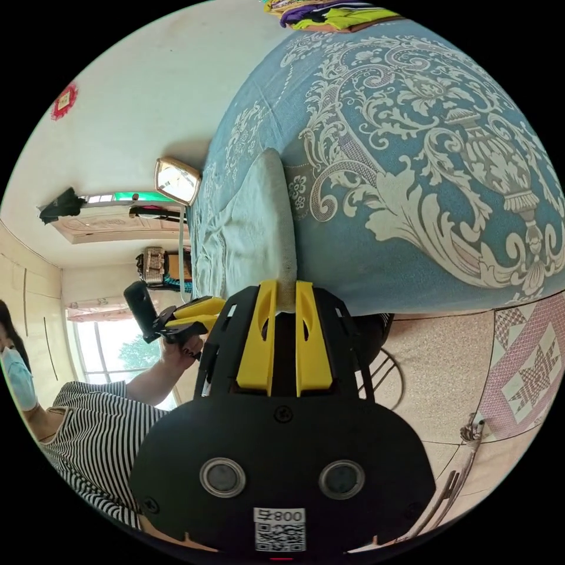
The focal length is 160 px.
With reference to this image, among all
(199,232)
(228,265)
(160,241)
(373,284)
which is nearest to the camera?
(373,284)

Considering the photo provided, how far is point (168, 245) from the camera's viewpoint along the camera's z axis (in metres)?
2.15

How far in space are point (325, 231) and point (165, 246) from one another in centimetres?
280.1

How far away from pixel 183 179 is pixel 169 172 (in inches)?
4.92

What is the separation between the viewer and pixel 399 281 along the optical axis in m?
0.13

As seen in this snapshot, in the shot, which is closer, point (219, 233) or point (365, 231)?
point (365, 231)

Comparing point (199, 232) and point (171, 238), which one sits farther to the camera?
point (171, 238)

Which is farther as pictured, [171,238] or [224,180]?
[171,238]

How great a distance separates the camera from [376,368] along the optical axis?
710mm

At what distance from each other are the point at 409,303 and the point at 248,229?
0.29 metres

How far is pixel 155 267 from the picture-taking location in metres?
2.02

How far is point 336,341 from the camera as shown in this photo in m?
0.08

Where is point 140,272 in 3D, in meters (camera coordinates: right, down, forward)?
(-2.218, -0.238, 1.948)

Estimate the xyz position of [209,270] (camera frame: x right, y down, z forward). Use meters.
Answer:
(-0.313, -0.071, 0.635)

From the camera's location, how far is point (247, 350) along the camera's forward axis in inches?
2.82

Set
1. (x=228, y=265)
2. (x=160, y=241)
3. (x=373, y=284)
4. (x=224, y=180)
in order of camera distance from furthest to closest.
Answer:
(x=160, y=241)
(x=224, y=180)
(x=228, y=265)
(x=373, y=284)

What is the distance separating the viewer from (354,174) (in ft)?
0.48

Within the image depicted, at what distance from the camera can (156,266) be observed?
204.3 cm

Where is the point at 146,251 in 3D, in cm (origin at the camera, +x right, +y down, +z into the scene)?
(-209.6, -54.6, 194.9)

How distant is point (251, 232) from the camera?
305 millimetres

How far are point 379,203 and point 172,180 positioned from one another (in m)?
1.42

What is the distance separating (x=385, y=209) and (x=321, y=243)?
0.09 m

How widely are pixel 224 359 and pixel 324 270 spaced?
15.2 cm
